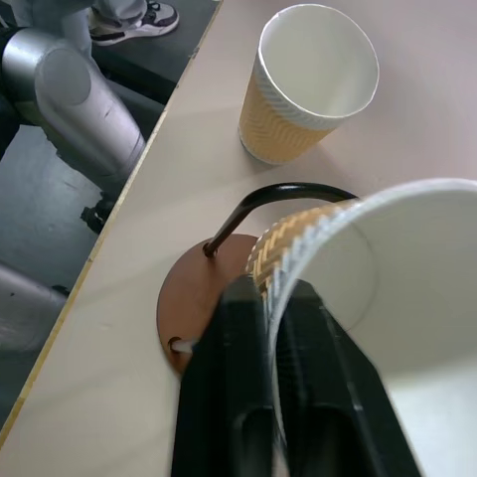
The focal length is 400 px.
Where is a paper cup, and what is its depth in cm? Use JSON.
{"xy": [315, 70], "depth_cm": 26.9}
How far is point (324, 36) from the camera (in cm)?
24.9
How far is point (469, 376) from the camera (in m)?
0.112
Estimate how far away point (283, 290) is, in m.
0.073
